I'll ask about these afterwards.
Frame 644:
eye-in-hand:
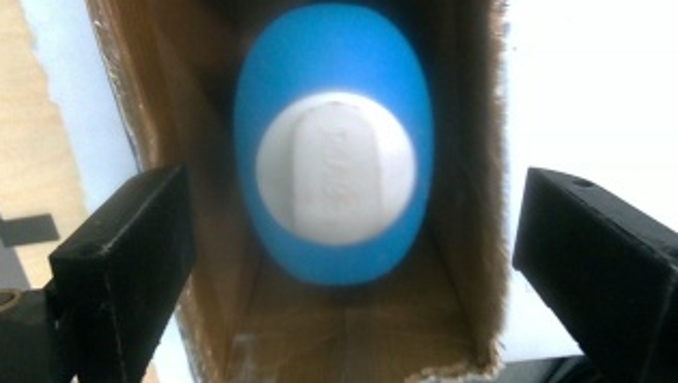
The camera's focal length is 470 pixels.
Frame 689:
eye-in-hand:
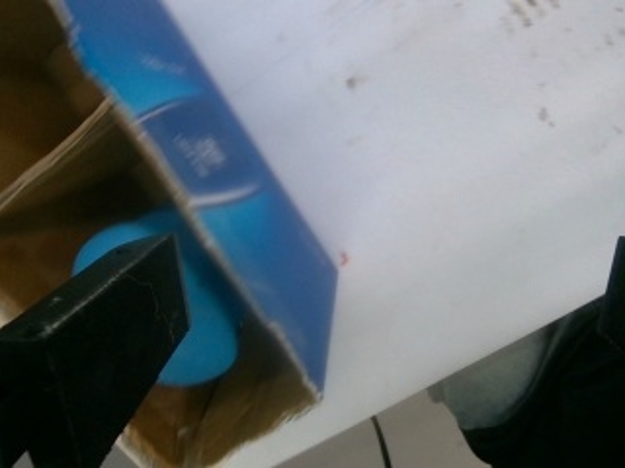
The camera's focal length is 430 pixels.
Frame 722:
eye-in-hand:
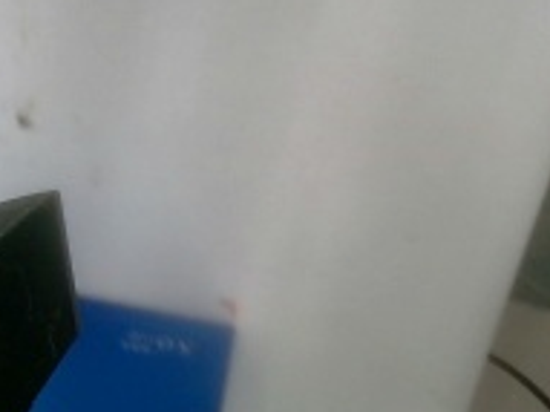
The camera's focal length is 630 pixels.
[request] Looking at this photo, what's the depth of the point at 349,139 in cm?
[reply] 30.4 cm
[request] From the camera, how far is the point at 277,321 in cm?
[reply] 34.0 cm
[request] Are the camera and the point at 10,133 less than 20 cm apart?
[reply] no
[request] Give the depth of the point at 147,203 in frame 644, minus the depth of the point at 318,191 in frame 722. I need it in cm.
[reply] -23.3 cm
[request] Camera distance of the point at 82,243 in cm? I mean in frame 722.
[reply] 32.6 cm
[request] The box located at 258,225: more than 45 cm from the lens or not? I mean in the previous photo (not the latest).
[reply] no
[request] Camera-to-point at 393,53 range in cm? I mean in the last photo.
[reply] 29.0 cm
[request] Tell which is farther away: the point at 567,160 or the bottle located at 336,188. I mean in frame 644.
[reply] the point at 567,160
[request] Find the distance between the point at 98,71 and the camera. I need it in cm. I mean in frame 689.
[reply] 16.2 cm
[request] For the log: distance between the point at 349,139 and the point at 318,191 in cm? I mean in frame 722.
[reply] 3.1 cm
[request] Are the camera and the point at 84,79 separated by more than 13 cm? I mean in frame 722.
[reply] yes
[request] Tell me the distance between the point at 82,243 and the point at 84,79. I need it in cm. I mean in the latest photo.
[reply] 8.4 cm
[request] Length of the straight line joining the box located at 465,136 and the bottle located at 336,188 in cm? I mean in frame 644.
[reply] 5.2 cm
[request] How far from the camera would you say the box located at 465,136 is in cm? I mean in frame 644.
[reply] 13.9 cm
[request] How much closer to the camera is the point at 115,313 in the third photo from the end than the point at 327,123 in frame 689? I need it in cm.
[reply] 24.9 cm
